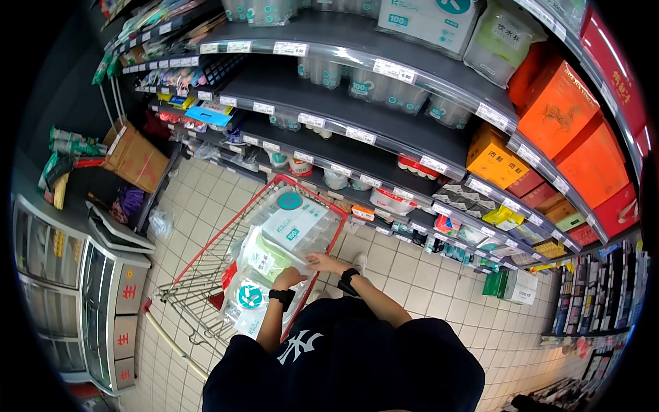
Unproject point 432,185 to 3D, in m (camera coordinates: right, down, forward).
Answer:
(0.444, -0.081, 0.883)

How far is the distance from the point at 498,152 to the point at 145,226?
8.724ft

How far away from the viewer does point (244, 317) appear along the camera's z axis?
63.8 centimetres

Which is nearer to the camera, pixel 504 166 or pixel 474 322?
pixel 504 166

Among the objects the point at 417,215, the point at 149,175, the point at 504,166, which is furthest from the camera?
the point at 149,175

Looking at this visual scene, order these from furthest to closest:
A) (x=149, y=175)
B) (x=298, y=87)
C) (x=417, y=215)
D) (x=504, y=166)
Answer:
1. (x=149, y=175)
2. (x=417, y=215)
3. (x=298, y=87)
4. (x=504, y=166)

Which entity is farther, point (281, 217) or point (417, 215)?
point (417, 215)

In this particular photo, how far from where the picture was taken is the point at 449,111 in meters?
0.61

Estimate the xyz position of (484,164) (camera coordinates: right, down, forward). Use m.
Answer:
(0.470, -0.120, 0.531)

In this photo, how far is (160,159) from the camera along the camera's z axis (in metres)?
1.49

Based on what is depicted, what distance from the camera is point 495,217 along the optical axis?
2.504ft

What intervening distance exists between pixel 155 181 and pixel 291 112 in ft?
5.65

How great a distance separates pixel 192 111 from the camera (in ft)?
2.83

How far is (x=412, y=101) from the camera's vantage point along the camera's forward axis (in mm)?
621

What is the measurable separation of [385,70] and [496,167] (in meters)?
0.45

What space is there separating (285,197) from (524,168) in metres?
0.90

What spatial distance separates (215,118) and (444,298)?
200.3 cm

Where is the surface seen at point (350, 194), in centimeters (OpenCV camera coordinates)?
(9.3, -5.0, 121.7)

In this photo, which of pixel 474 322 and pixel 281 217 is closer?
pixel 281 217

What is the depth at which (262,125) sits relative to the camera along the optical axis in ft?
3.35

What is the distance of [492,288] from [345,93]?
6.076 feet

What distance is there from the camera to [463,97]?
37.1 cm

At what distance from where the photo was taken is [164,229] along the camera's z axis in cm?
143.7
